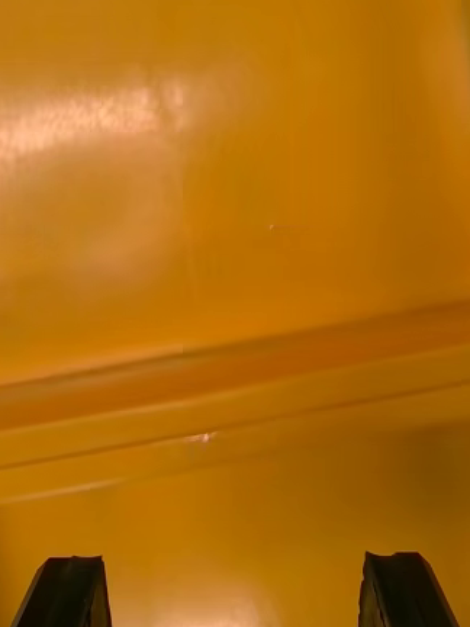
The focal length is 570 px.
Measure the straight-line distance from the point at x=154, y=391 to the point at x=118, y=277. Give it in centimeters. Approximately 6.8 centimeters.
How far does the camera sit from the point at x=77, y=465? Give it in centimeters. I'd estimate 23.1 centimeters.
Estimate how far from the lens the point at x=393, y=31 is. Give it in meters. It's 0.267 meters away.
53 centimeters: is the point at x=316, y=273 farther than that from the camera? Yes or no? No
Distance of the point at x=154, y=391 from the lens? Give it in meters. I'd say 0.246 meters.
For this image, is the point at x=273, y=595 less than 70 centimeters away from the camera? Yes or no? Yes
